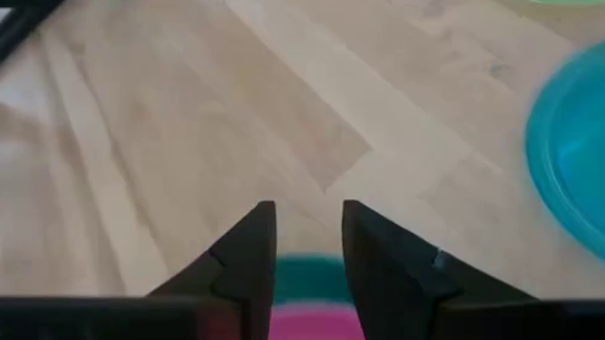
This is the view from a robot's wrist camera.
[request] How far do the arm's fingertips sit from the teal plate at pixel <592, 132>, in mm? Digits only.
[reply] 203
